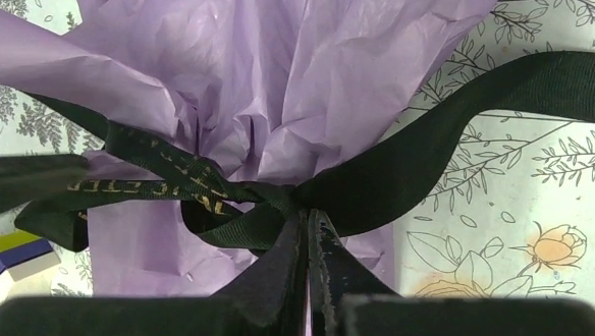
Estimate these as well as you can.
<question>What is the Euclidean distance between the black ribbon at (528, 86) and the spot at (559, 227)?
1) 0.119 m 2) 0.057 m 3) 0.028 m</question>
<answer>2</answer>
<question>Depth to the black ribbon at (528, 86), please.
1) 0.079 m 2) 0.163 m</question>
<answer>2</answer>
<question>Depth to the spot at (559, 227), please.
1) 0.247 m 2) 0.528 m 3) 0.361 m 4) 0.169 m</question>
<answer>4</answer>
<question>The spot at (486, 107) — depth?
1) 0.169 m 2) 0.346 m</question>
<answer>1</answer>
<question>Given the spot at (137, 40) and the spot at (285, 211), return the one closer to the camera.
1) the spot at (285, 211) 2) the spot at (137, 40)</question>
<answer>1</answer>
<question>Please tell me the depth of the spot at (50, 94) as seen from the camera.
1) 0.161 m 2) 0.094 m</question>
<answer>1</answer>
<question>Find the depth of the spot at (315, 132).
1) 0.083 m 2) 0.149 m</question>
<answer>2</answer>
